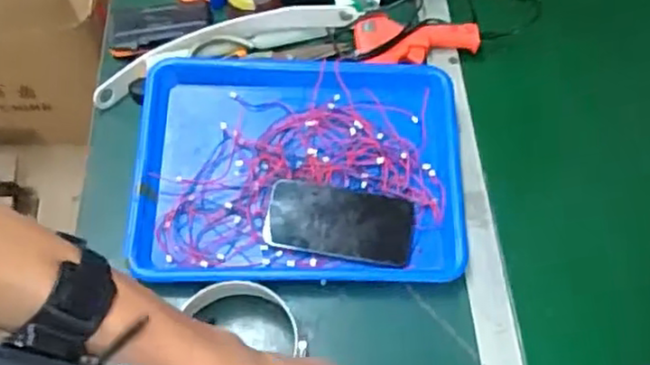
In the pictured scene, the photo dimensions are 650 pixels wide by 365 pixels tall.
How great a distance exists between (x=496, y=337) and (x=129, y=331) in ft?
1.215

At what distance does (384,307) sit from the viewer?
64.6 cm

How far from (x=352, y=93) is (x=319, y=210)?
14.9cm

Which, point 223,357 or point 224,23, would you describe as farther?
point 224,23

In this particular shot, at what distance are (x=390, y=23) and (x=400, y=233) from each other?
0.863 feet

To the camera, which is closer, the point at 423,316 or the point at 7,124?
the point at 423,316

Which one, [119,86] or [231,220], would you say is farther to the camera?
[119,86]

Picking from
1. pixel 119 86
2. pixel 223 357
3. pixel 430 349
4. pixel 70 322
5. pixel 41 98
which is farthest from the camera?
pixel 41 98

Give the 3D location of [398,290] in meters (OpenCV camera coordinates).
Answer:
(0.072, 0.105, 0.648)

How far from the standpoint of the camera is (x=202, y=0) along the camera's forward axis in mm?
822

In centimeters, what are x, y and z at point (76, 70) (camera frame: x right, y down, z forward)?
(-49.8, -22.3, 133.5)

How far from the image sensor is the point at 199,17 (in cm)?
81.3

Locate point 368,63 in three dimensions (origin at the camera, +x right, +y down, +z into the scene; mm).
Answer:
(49, -132, 743)

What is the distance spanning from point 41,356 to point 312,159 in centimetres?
37.9

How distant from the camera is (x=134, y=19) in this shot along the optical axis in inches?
32.17

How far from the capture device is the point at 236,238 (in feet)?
2.213

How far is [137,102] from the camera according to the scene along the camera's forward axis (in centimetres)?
77.0

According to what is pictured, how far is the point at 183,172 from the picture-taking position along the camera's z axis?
0.706m

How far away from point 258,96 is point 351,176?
0.141 metres

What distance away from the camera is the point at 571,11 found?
31.58 inches

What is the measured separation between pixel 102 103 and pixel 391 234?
36.0cm

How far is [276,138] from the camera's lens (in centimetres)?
71.8

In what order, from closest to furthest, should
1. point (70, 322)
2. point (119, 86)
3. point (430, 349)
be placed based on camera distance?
point (70, 322) < point (430, 349) < point (119, 86)
